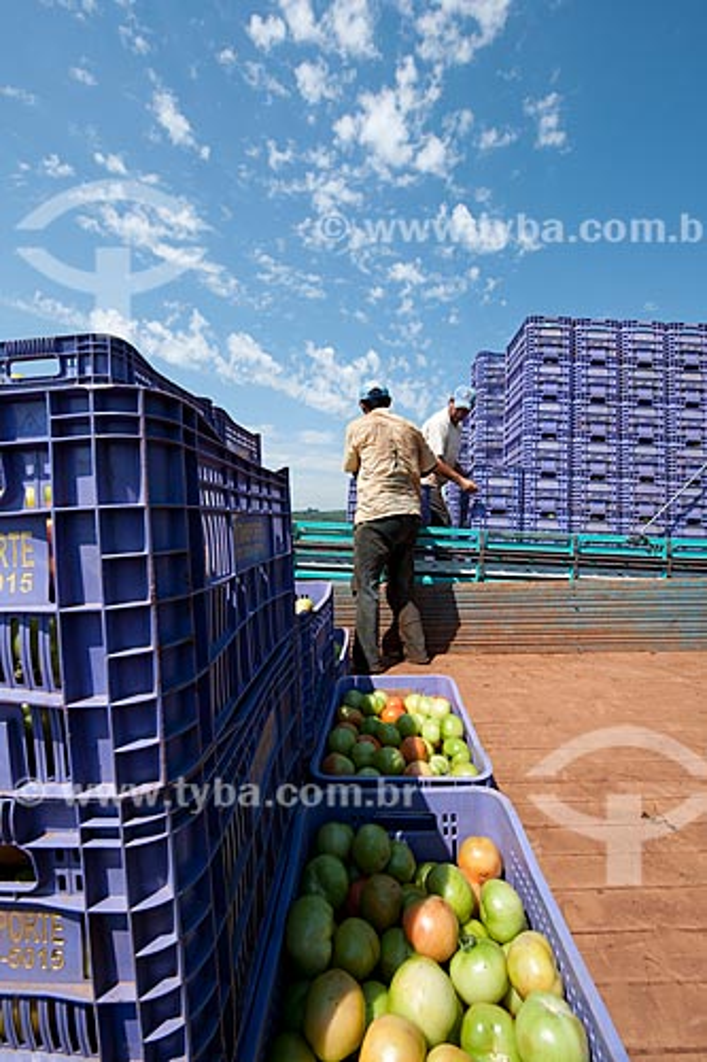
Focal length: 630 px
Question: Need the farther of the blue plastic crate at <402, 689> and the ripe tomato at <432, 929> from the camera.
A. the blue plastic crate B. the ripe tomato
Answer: A

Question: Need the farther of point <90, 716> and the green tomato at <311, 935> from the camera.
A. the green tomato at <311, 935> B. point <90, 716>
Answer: A

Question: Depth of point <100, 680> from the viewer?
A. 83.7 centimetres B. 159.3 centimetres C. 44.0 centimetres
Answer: C

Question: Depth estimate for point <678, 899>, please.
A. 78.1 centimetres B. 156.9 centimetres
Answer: A

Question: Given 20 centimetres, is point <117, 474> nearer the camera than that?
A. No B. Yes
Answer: A

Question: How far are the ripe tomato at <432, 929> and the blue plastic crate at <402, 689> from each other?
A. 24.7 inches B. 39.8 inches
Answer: A

